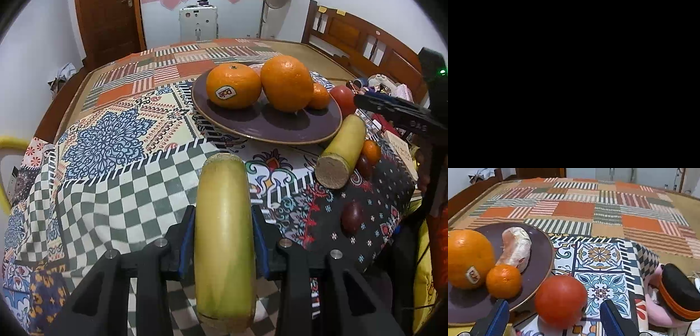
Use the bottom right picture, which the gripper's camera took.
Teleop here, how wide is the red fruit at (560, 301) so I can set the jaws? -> About 4.4 centimetres across.
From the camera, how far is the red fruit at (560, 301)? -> About 13.6 centimetres from the camera.
